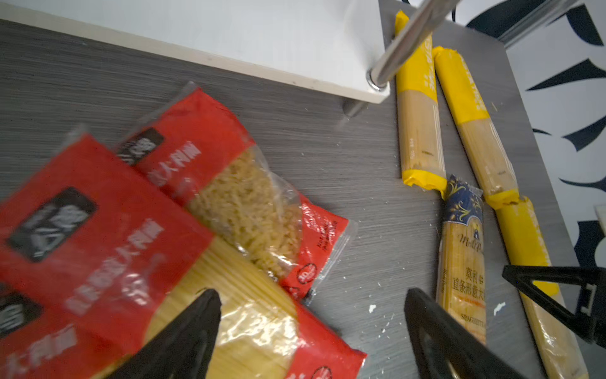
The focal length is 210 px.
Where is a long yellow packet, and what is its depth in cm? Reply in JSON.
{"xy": [491, 165], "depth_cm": 37.6}
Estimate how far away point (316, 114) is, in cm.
29.9
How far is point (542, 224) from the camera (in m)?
0.43
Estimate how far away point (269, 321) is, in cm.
17.3
